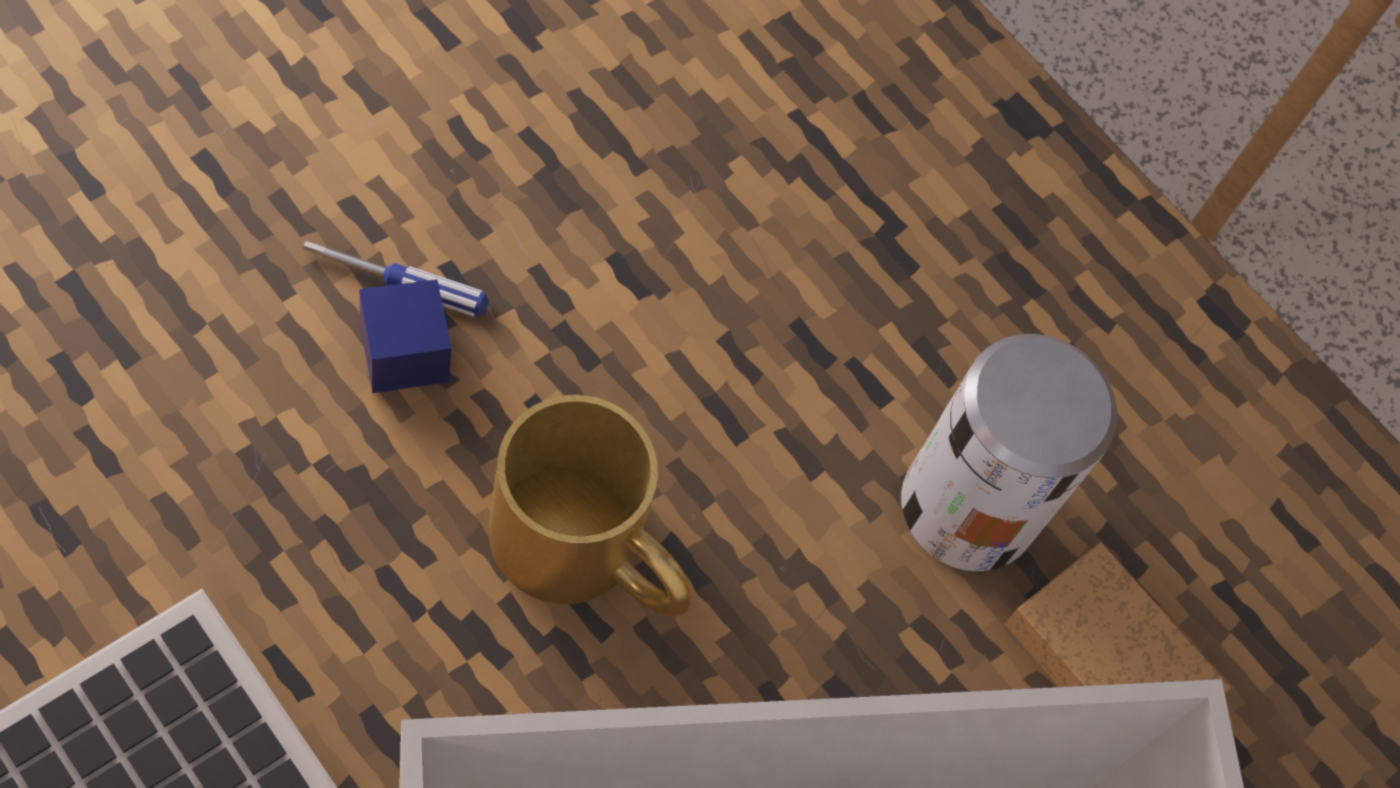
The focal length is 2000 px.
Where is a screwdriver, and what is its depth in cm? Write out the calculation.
Position in the image: (404, 274)
Opposite edges: (304, 244), (487, 307)
Size in the image = √((487 - 304)² + (307 - 244)²) = 194 px
Physical size ≈ 9.2 cm
Distance from the camera = focal length · physical size / size in the image = 2000 · 9.2 / 194 = 94.8 cm
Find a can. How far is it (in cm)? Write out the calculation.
Position in the image: (1008, 451)
Opposite edges: (944, 412), (1069, 495)
Size in the image = √((1069 - 944)² + (495 - 412)²) = 150 px
Physical size ≈ 6.3 cm
Distance from the camera = focal length · physical size / size in the image = 2000 · 6.3 / 150 = 84.0 cm
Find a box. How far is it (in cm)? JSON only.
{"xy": [1104, 630], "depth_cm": 90.1}
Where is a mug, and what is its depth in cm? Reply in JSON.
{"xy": [580, 492], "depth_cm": 91.4}
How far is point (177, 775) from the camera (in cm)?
82.5
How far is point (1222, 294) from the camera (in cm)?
101.4
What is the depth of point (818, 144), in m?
1.018
